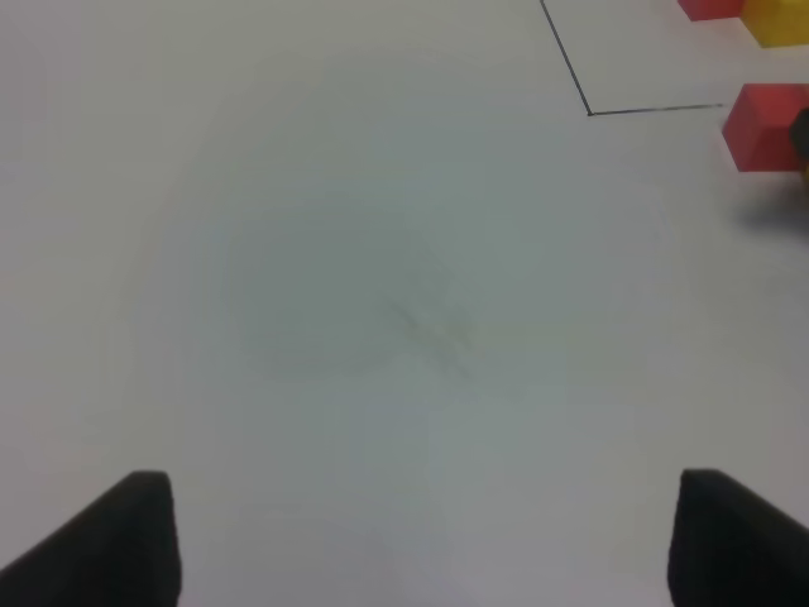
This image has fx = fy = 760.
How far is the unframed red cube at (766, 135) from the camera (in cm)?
46.5
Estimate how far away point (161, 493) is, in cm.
11.7
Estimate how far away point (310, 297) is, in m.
0.425
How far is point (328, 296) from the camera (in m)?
0.427
